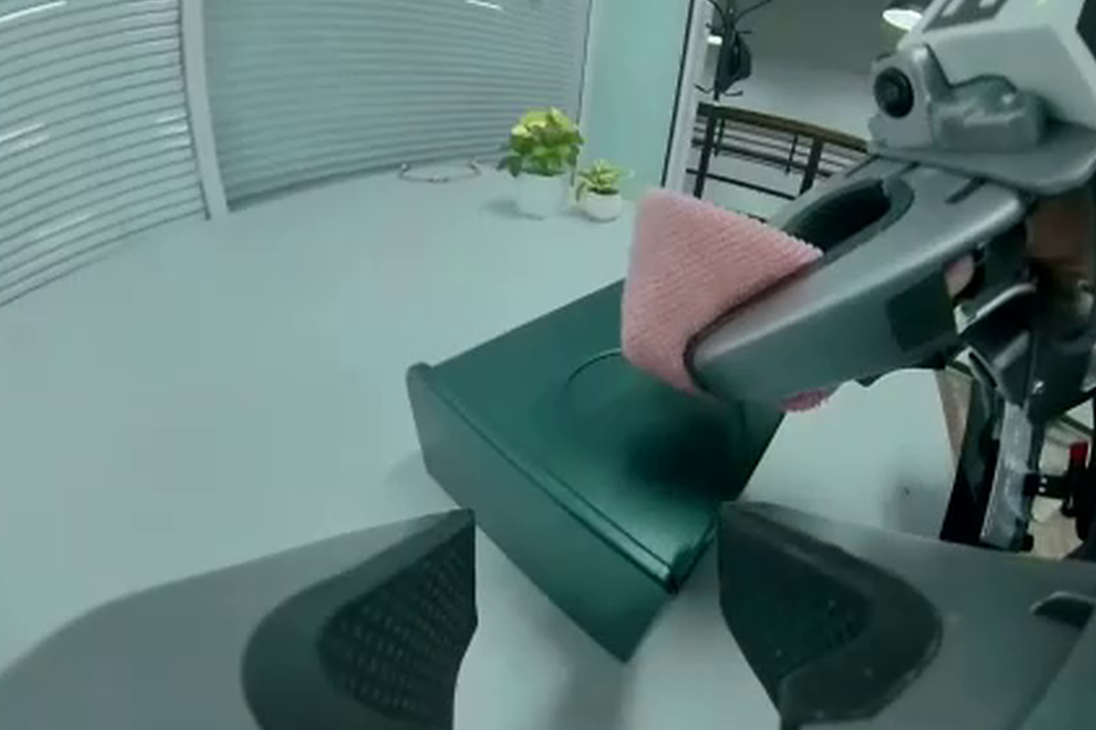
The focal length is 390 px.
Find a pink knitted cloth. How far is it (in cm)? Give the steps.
Pixel: (702, 258)
Opposite edges: (663, 379), (736, 215)
Span in pixels = sqrt((736 - 663)^2 + (379 - 215)^2) = 180 px
Physical span: about 5.5 cm
Distance from the camera = focal length * physical span / span in pixels = 390 * 5.5 / 180 = 11.9 cm
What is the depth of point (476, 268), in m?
0.41
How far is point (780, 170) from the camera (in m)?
2.44
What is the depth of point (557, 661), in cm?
12.8
